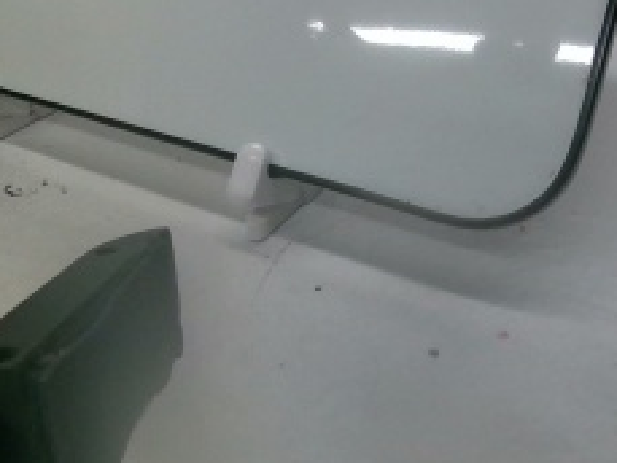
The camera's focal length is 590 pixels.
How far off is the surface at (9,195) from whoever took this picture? It's 27.0 centimeters away.
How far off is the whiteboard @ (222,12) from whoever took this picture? It's 22.2 centimeters away.
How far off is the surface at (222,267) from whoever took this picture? It's 21.5 centimeters away.
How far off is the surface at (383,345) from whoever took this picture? It's 17.8 centimeters away.
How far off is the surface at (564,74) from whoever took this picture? It's 16.0 centimeters away.
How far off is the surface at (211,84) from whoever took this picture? It's 22.4 centimeters away.
